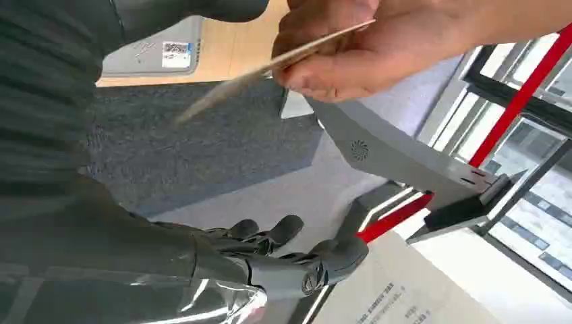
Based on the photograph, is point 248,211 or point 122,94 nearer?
point 122,94

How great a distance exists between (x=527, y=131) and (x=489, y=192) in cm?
285.1

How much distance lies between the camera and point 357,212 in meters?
3.35

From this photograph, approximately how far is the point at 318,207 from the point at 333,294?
176.2 cm

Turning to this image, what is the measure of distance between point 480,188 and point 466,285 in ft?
7.01

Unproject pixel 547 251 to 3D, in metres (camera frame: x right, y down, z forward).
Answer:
(2.863, 0.958, 3.172)

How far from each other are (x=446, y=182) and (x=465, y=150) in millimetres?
3817

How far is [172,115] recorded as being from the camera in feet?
3.96

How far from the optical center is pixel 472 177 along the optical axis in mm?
1059

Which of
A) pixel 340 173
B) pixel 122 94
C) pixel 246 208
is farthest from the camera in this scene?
pixel 340 173

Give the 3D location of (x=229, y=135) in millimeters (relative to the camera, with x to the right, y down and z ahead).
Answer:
(-293, -147, 1489)

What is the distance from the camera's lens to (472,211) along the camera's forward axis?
0.91 metres

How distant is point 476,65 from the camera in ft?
9.54

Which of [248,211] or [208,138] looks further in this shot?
[248,211]

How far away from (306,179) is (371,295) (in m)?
1.97

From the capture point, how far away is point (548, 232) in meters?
3.15

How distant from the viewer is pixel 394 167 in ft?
3.91

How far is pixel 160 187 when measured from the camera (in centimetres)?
141.4

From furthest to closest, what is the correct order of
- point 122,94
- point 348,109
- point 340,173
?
1. point 340,173
2. point 348,109
3. point 122,94

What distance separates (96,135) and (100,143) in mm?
40

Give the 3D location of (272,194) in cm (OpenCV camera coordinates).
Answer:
(-10.0, 22.2, 213.0)

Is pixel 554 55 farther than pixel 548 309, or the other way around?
pixel 548 309

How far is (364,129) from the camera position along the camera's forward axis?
1.26m
